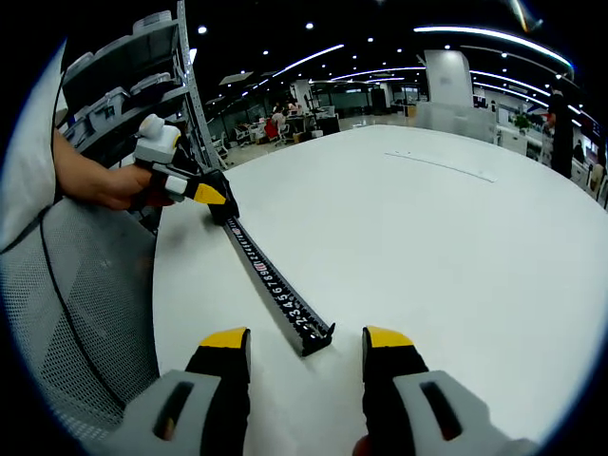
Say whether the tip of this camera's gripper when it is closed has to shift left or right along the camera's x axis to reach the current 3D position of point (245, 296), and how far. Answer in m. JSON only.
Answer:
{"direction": "left", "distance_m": 0.064}

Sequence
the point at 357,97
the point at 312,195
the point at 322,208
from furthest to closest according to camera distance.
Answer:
the point at 357,97
the point at 312,195
the point at 322,208

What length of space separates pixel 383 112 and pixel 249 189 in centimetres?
633.2

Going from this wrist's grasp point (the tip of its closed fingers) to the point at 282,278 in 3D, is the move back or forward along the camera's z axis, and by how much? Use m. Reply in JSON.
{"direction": "forward", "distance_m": 0.050}

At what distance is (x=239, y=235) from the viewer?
257 mm

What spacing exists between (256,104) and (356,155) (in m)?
6.181

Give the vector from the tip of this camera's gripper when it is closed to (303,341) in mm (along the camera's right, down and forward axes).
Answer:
(-7, 8, -5)

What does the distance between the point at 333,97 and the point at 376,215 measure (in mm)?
6263

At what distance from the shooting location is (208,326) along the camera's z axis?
15.8 centimetres

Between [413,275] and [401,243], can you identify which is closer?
[413,275]

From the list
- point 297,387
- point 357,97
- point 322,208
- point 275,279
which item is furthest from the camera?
point 357,97

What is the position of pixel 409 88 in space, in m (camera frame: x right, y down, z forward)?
(3.012, -4.311, 4.163)

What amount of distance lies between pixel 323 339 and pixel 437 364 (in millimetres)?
84

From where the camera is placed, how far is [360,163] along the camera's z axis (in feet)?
1.407

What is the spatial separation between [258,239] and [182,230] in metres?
0.197

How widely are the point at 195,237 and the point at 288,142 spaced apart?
4816 mm

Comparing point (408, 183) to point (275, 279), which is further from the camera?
point (408, 183)

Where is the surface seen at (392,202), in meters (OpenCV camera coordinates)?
(0.123, -0.047, 0.269)

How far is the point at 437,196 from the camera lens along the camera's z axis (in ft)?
0.855

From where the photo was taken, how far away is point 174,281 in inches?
8.63

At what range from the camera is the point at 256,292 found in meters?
0.186

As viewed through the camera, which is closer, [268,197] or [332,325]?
[332,325]

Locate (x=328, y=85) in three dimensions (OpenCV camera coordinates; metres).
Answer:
(0.620, -4.478, 4.746)

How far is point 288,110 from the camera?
4.694 metres

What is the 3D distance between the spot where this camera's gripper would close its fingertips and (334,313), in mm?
32

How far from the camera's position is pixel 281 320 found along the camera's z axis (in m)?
0.155

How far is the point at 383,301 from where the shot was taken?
150 millimetres
